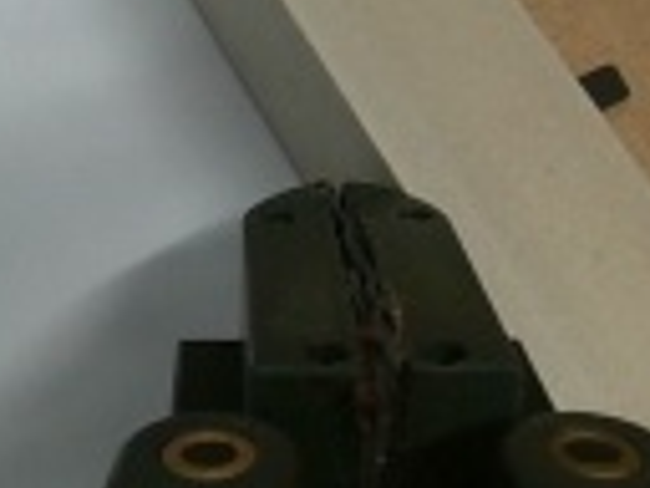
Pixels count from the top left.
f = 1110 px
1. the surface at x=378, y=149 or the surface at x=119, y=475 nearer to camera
the surface at x=119, y=475
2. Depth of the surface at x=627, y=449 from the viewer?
3 in
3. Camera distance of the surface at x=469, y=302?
4 in
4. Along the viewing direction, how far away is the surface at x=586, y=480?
3 in
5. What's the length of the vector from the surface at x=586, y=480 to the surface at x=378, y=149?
2 in
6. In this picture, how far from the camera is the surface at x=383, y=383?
3 in
